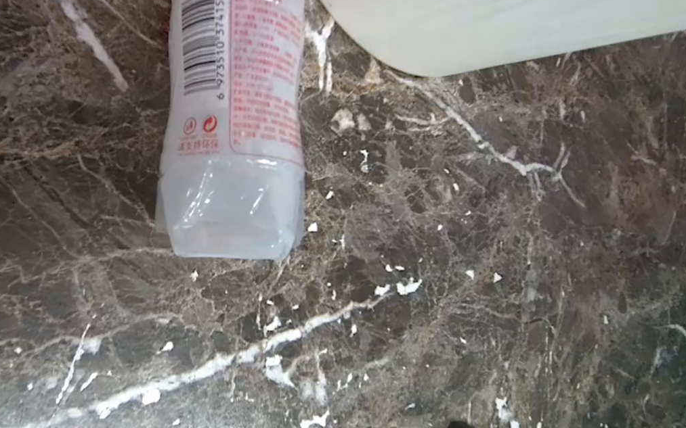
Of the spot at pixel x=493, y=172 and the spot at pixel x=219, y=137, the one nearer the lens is the spot at pixel x=219, y=137.
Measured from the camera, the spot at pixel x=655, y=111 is 0.520 meters away.
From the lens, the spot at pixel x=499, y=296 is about 0.354 meters away.
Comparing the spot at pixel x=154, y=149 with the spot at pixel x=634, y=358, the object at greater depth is the spot at pixel x=634, y=358.
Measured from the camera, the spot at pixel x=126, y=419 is 0.179 meters away.
